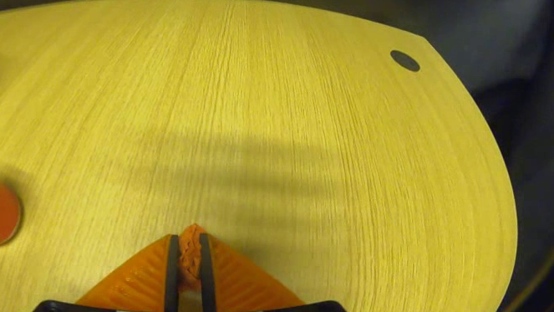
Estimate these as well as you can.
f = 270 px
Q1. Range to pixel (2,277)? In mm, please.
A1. 95 mm

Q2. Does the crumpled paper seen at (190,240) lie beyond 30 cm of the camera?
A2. No

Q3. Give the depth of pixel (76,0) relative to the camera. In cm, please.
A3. 31.3 cm

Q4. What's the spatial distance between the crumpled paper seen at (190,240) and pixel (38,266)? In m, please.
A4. 0.120 m

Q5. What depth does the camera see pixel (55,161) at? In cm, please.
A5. 16.3 cm

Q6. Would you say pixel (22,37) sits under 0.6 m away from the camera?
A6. Yes

